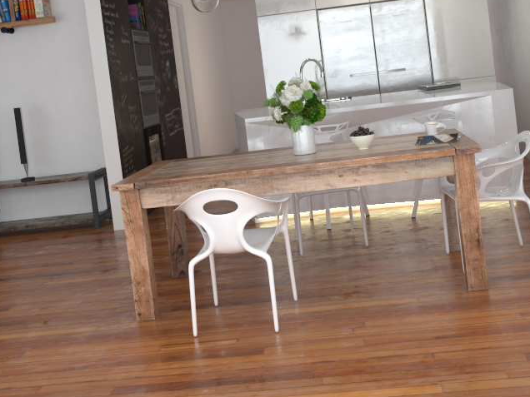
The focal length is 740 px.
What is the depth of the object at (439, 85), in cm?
649.3
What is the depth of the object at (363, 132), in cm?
411.5
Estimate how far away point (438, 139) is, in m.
4.056
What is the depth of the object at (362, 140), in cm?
411.6
